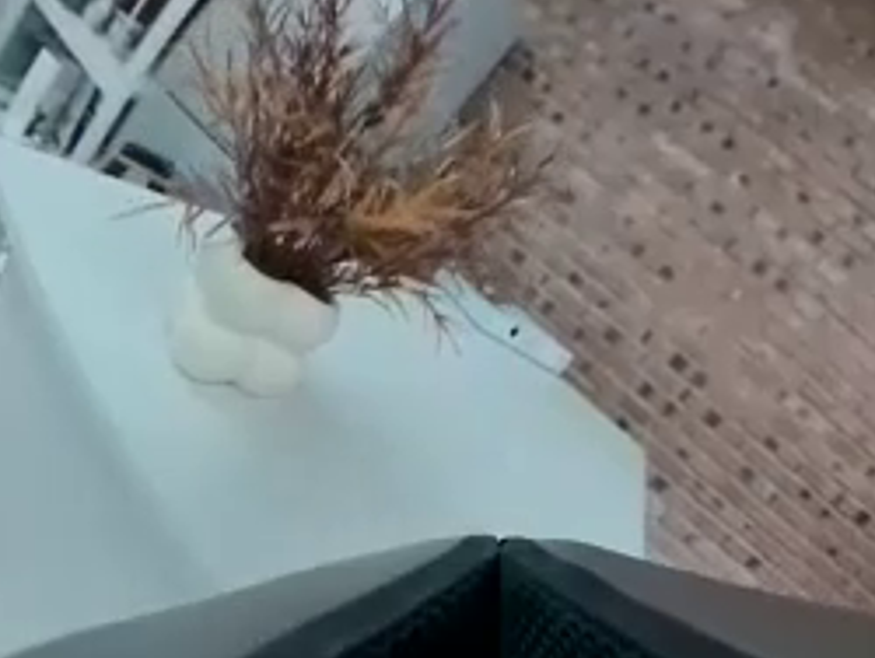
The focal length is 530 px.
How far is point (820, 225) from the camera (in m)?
1.439
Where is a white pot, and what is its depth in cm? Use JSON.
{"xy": [246, 327], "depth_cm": 30.3}
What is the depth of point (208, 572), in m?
0.202
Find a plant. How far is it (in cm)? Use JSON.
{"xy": [348, 204], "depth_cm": 28.4}
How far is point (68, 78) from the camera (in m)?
1.529
